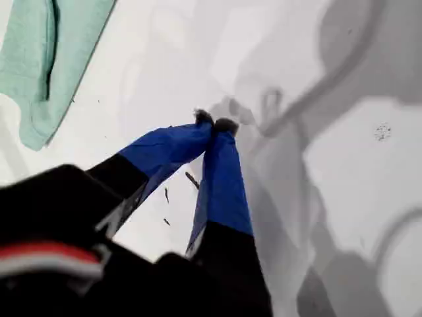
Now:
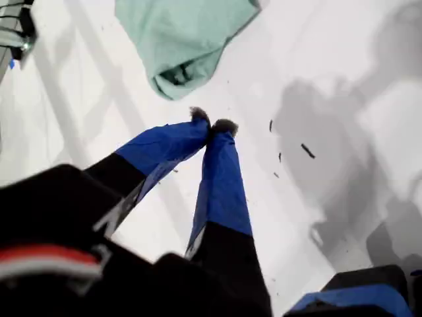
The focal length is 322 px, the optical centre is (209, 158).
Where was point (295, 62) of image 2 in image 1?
[143, 94]
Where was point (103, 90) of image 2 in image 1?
out of view
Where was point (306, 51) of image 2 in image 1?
[150, 79]
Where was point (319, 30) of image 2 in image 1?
[157, 54]
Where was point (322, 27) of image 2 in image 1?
[159, 49]
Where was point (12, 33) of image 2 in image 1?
out of view
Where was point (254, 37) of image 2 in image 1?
[102, 72]
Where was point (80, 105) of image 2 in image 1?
out of view
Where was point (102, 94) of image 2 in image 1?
out of view
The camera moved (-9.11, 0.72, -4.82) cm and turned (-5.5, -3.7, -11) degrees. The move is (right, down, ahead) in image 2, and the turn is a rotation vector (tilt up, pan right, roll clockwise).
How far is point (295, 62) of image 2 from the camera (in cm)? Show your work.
Match in image 1: (143, 94)
Lens distortion: small
Without the rotation = (143, 94) rotated by (5.5, 3.7, 11) degrees = (179, 52)
Shift in x = 179 − 295 = -116 px
Pixels from centre = 179 − 209 = -30 px
Depth = (focal length × move right − pixels from centre × move ahead) / shift = (322 × (-9.11) − (-30) × (-4.82)) / (-116) = (-2933.42 − 144.6) / (-116) = -3078.02 / (-116) = 26.5 cm
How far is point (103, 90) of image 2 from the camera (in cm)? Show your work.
Match in image 1: out of view, so can't triangulate
Depth by eye ≈ 47.3 cm
